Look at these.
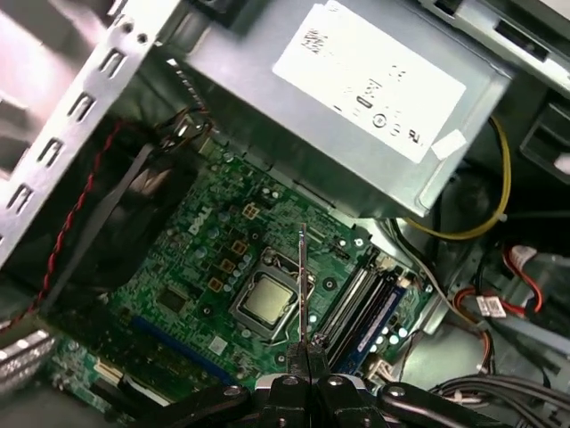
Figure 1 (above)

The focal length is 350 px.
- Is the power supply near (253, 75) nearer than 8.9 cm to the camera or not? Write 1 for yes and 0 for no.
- 0
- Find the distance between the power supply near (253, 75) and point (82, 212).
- 9.7 cm
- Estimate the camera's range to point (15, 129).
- 30.1 cm
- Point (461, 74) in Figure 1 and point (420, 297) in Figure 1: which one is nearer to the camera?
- point (461, 74) in Figure 1
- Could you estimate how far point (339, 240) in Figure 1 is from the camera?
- 30.1 cm
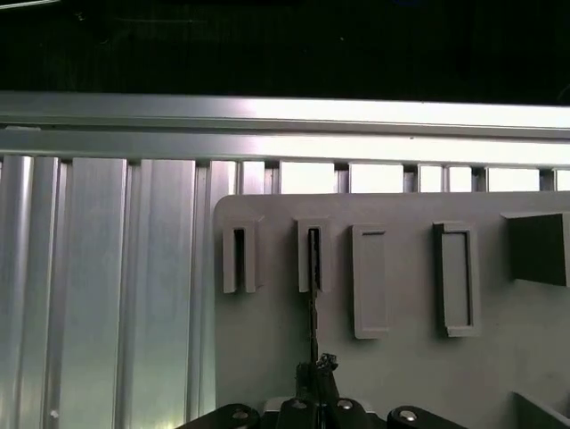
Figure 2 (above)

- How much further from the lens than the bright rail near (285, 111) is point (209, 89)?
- 78.0 cm
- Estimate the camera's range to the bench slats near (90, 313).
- 19.4 cm
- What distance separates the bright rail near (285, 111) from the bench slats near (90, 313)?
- 15.6 cm
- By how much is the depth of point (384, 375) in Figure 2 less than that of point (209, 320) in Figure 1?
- 10.8 cm
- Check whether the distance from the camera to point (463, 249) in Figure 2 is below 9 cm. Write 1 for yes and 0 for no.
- 0
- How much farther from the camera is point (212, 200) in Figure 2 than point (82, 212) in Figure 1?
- 4.6 cm
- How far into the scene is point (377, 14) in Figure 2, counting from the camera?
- 99.9 cm
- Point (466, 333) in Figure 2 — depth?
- 17.9 cm
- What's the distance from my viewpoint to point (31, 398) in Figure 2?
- 19.3 cm
